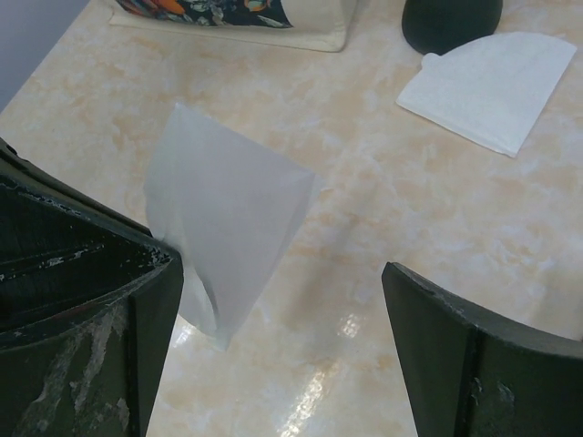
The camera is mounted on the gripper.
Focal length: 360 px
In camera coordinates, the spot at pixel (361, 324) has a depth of 29.4 centimetres.
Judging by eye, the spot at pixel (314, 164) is 34.7 centimetres from the camera.
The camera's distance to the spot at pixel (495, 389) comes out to 7.1 centimetres.
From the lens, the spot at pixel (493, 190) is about 29.9 centimetres away.
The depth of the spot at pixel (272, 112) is 37.7 centimetres.
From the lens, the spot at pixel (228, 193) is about 14.6 centimetres away.
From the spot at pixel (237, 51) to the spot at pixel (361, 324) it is 33.2 centimetres.
